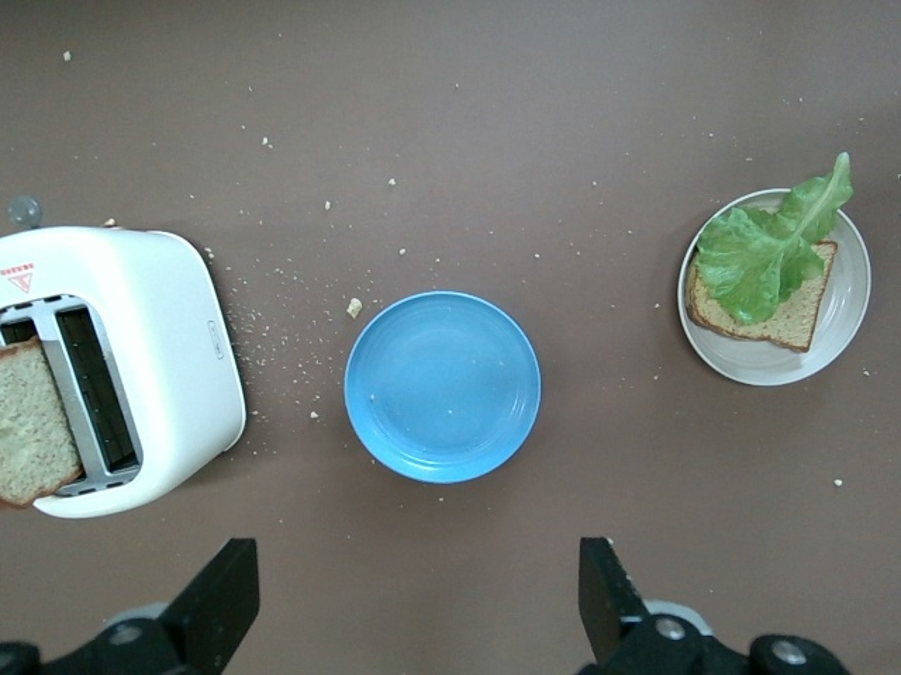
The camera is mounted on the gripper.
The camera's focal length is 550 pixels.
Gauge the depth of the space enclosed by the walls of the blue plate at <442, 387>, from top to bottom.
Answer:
16 millimetres
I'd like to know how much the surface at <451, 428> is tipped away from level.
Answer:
2°
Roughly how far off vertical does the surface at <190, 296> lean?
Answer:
1°
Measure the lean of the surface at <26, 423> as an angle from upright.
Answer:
6°
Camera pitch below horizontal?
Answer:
83°
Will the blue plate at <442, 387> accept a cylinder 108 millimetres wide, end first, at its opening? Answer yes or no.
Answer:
yes
